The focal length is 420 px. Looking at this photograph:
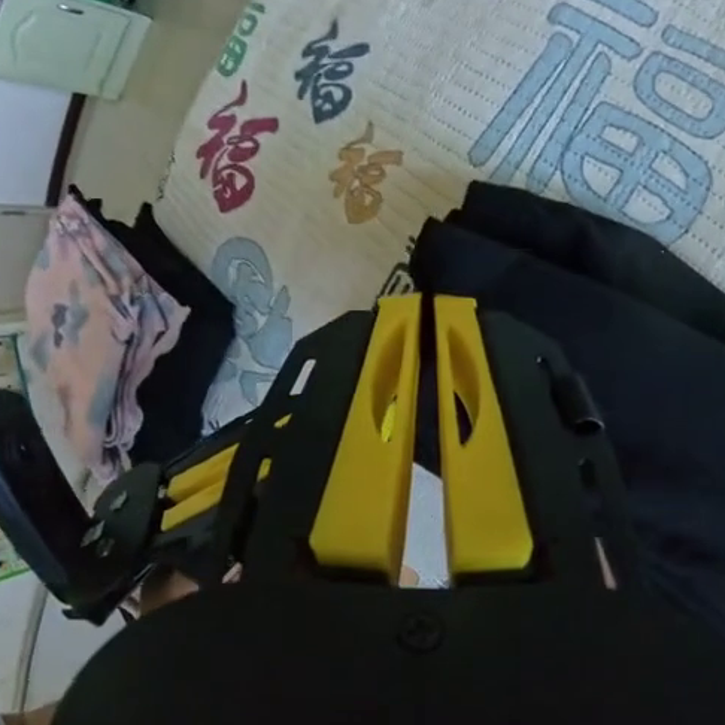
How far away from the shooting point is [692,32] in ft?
0.521

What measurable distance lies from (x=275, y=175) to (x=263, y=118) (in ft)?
0.220

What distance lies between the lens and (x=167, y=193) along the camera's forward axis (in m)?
0.494

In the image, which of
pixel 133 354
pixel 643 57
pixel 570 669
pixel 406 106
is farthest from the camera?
pixel 133 354

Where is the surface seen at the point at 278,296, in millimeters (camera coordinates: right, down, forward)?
(-83, -63, 406)

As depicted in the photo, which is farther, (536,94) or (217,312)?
(217,312)

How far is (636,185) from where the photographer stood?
0.688 feet

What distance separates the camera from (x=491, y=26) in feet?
0.760

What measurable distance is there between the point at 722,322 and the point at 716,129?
123 millimetres

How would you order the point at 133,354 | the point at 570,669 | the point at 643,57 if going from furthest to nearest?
the point at 133,354
the point at 643,57
the point at 570,669

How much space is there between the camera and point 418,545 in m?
0.348

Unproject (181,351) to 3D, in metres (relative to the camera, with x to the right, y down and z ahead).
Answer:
(-0.198, -0.009, 0.442)

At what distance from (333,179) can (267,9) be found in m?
0.243

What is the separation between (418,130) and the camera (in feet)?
0.936

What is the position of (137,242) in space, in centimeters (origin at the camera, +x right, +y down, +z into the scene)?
(-28.2, -13.9, 47.3)

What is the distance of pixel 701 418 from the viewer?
195 millimetres

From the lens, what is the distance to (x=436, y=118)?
27.4 centimetres

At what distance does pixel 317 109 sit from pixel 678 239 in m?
0.317

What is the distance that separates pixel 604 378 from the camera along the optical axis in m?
0.219

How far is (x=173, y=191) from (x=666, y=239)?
0.532m

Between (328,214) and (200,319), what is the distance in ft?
0.627

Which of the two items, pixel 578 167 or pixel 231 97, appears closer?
pixel 578 167
